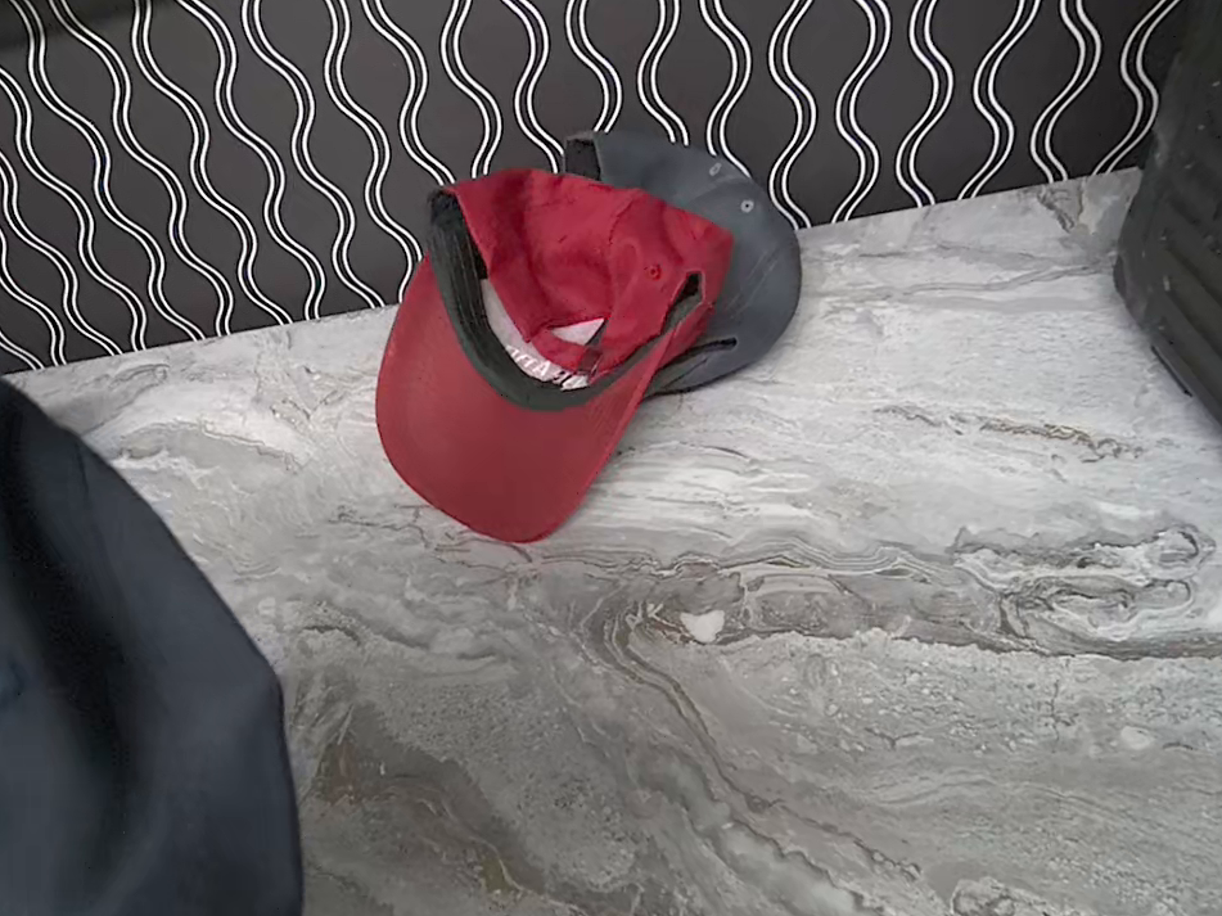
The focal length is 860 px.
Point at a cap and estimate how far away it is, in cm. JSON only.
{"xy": [563, 289], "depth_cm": 55.5}
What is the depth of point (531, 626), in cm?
45.7
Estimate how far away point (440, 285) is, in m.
0.490
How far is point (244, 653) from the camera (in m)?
0.169
